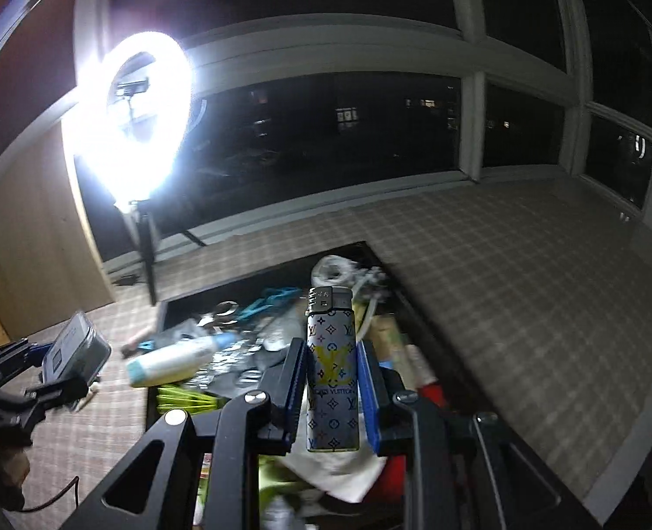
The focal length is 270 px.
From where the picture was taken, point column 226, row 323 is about 13.3 inches away.
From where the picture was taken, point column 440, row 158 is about 26.2 inches away.
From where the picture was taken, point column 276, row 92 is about 18.7 inches away.
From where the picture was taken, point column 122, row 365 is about 11.9 inches away.
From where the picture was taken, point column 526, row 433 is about 6.8 inches away.
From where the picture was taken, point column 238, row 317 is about 13.5 inches away.
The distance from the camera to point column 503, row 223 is 19.0 inches.
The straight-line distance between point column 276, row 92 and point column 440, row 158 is 18.6 inches.
